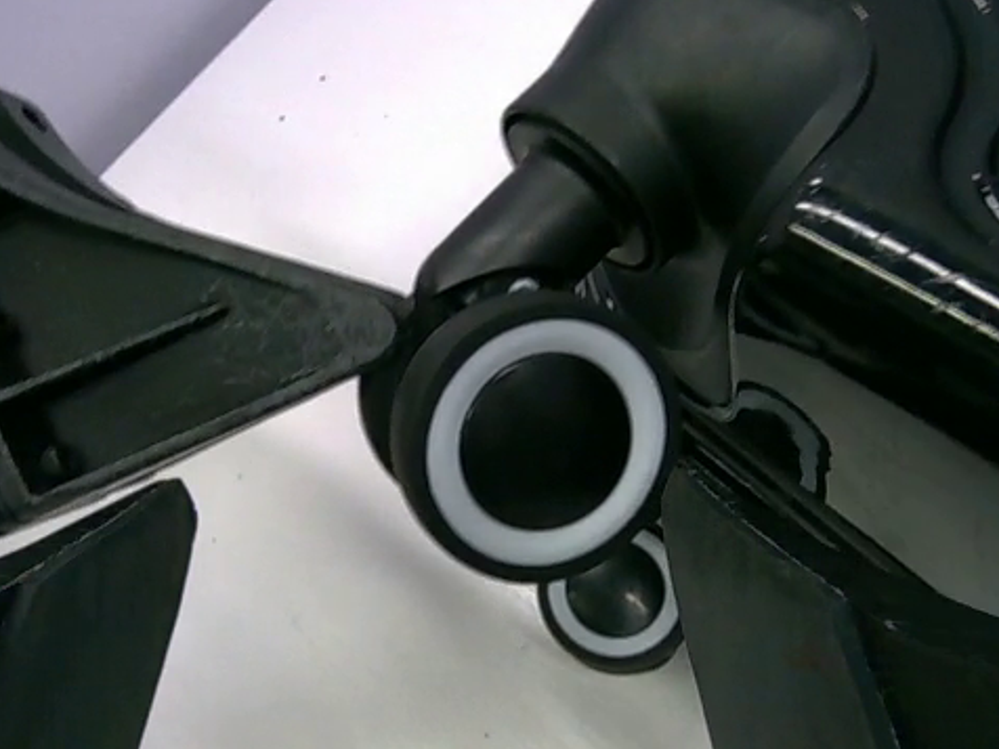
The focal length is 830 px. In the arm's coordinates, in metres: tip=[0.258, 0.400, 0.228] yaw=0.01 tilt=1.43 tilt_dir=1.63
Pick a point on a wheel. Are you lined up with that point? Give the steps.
Wheel: pixel (546, 435)
Where the gripper would land if lowered vertically: (426, 497)
Offset right in the image ≈ 0.023 m
Offset up in the image ≈ 0.008 m
Image right, in the arm's axes = (cos(yaw), sin(yaw)) = (cos(0.01), sin(0.01)) = (1.000, 0.010)
Image up, in the arm's axes = (-sin(yaw), cos(yaw)) = (-0.010, 1.000)
Move = offset right × image right + offset up × image up = 0.023 × (1.000, 0.010) + 0.008 × (-0.010, 1.000) = (0.023, 0.008) m
Goal = tip + move = (0.258, 0.400) + (0.023, 0.008) = (0.281, 0.408) m
Length of the move = √(0.023² + 0.008²) = 0.024 m
Lined up (within 0.02 m)? 0.024 ≥ 0.02, so no
